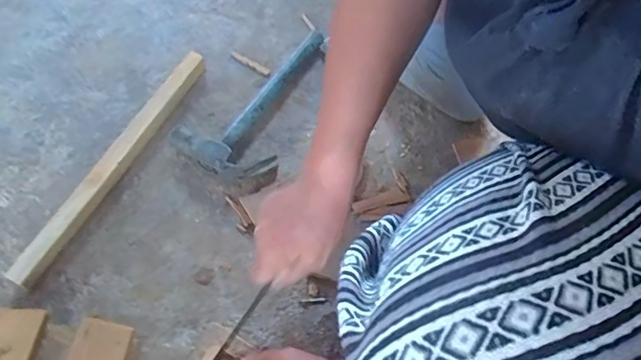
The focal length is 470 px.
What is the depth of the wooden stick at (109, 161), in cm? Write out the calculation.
Opposite edges: (203, 57), (15, 285)
Actual span ~ 33.3 cm
Span in pixels = sqrt((203 - 15)**2 + (285 - 57)**2) = 296 px
Distance = focal length * actual span / span in pixels = 470 * 33.3 / 296 = 52.9 cm
